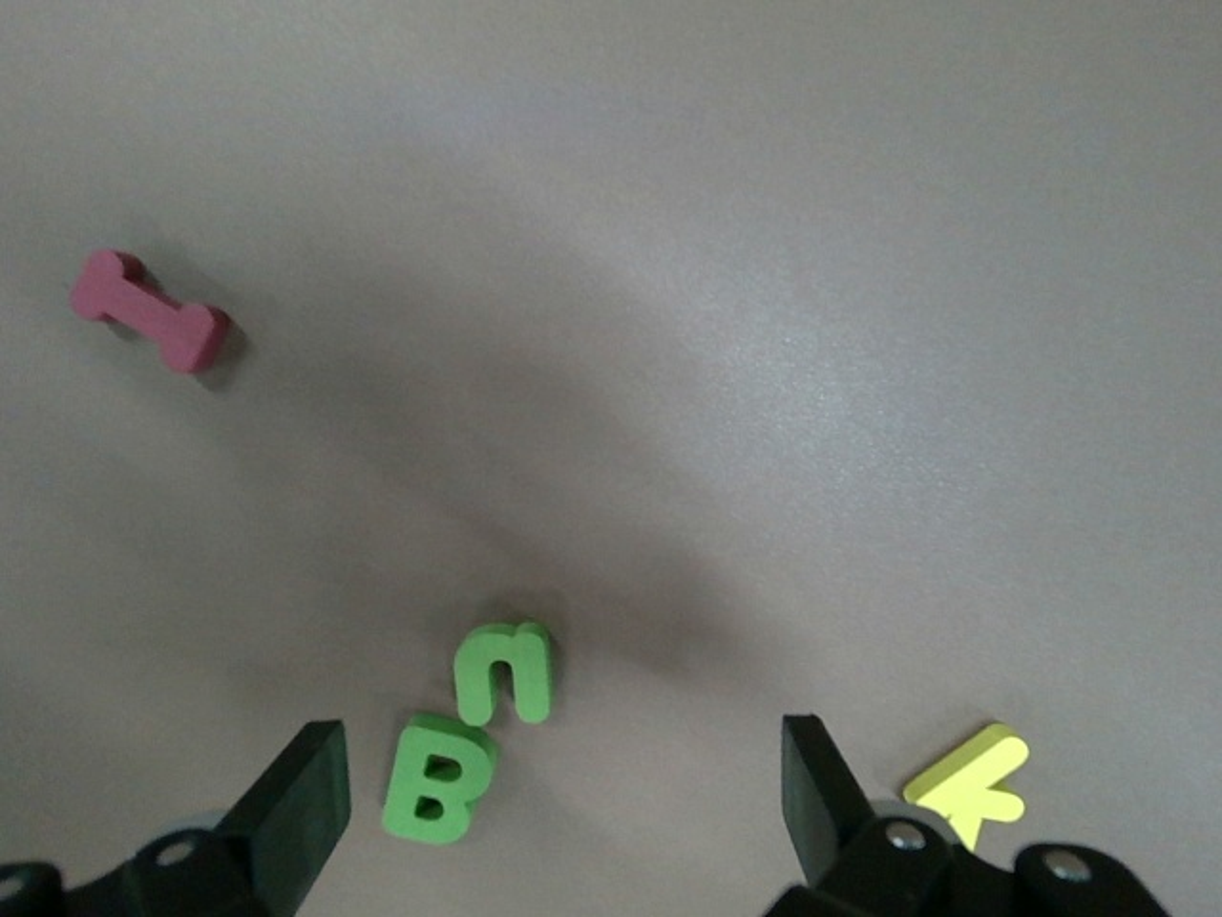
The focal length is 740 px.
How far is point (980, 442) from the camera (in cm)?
18.3
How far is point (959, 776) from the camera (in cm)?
18.6
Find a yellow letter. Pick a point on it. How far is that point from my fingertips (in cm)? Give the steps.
Where the fingertips would meet: pixel (566, 730), depth ≈ 16.4 cm
Yellow letter: pixel (970, 784), depth ≈ 18.6 cm
Ahead = object depth − fingertip depth = 18.6 − 16.4 = 2.2 cm
Right of the fingertips ≈ 10.1 cm
Down from the fingertips ≈ 2.2 cm
Distance = √(ahead² + right² + down²) = √(2.2² + 10.1² + 2.2²) = 10.6 cm
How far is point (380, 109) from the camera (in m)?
0.172
